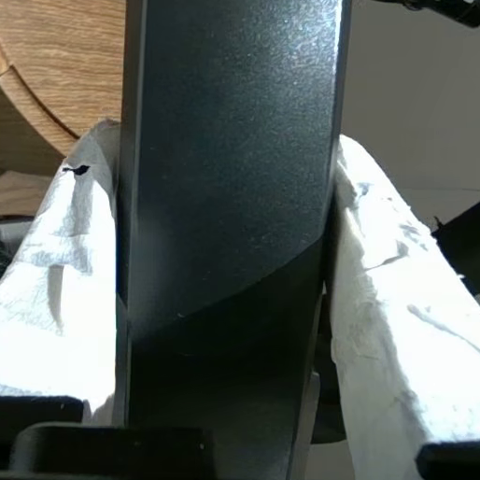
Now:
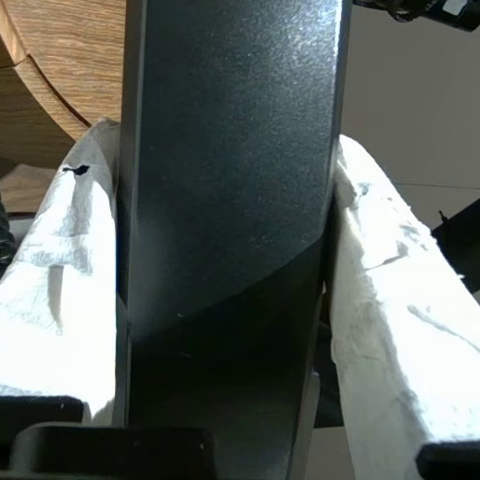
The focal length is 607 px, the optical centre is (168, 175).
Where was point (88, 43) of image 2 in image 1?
[73, 52]
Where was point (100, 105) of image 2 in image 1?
[86, 115]
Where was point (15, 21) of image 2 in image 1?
out of view
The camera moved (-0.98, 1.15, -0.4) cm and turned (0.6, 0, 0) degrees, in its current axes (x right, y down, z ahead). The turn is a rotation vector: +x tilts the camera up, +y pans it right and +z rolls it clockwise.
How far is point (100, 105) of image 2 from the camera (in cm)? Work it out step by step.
Same point in image 1: (86, 115)
Lens distortion: small
Corrected for the turn = (86, 115) rotated by (-0.6, 0, 0) degrees = (86, 121)
Parallax in y = 121 - 105 = 16 px
Pixels from centre = 121 - 175 = -54 px
Depth = (focal length × move down - pixels from centre × move ahead) / parallax = (607 × 1.15 - (-54) × (-0.4)) / 16 = (698.05 - 21.6) / 16 = 676.45 / 16 = 42.3 cm
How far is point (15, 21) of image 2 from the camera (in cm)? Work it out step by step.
Same point in image 1: out of view, so can't triangulate
Estimated depth ≈ 38.7 cm
